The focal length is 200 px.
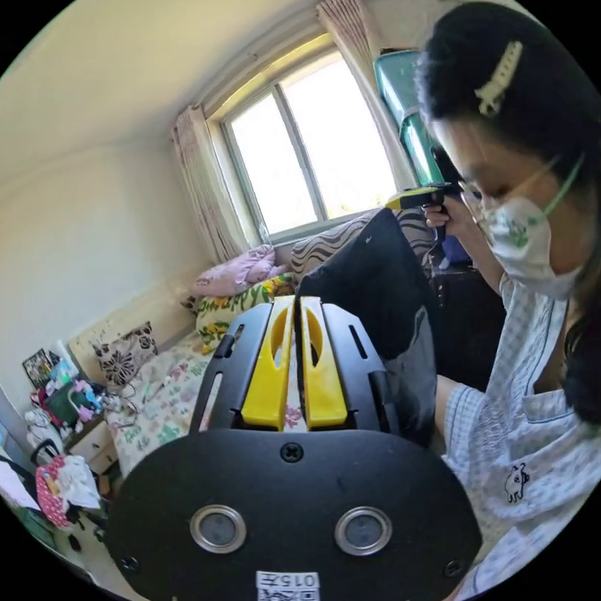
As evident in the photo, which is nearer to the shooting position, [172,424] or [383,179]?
[172,424]

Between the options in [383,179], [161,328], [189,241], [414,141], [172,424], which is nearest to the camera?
[414,141]

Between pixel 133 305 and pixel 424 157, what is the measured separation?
8.743 ft

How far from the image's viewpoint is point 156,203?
1981 mm

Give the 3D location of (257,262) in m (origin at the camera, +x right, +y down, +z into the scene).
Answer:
(-0.377, -0.337, 1.766)

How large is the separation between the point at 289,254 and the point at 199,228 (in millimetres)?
1321

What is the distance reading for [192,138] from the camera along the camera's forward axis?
1652 millimetres

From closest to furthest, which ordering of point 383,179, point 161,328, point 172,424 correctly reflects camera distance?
point 172,424, point 383,179, point 161,328

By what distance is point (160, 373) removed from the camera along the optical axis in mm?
1416

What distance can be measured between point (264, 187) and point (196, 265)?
4.302 ft

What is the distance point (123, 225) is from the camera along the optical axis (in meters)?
1.68

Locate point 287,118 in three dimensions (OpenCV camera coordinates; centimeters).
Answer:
(-11.5, -173.8, 148.9)

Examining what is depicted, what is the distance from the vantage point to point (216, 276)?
1.77 metres

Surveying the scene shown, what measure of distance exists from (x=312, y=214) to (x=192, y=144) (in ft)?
5.28

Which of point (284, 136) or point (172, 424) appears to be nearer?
point (172, 424)

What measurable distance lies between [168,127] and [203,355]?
2822 millimetres

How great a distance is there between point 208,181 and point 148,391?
2093mm

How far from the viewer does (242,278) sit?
164.7 centimetres

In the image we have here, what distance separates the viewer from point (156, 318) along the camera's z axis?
1.91 metres

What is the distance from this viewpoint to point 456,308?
0.81 metres

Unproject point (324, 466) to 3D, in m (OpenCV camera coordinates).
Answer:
(0.007, 0.045, 0.045)

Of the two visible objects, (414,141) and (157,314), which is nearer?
(414,141)

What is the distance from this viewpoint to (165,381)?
1.35 m
